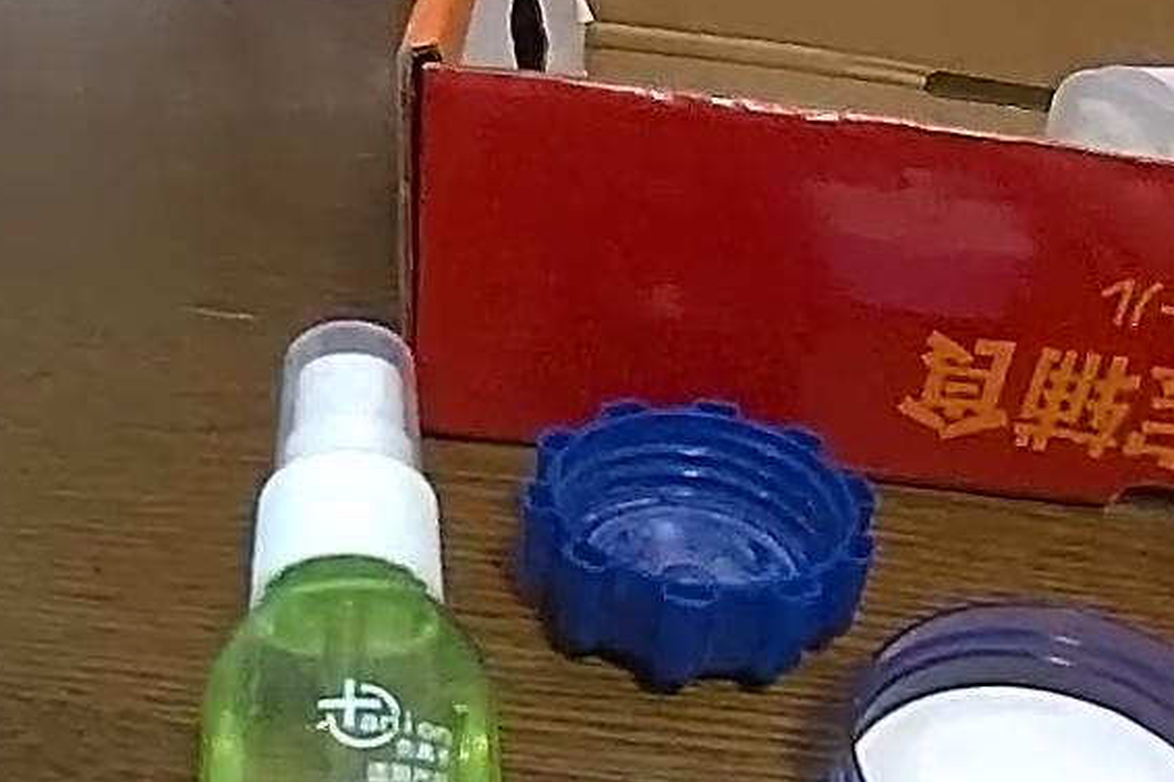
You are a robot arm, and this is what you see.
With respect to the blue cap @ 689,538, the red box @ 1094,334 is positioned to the right in the frame.
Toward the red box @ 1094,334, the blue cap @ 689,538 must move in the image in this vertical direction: up.
